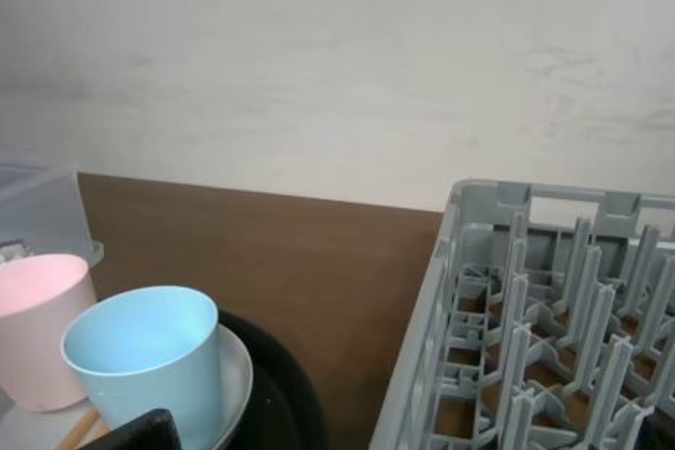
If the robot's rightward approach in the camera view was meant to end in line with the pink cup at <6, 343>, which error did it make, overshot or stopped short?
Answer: Overshot.
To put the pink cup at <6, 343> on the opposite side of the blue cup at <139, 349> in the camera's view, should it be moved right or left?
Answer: Right.
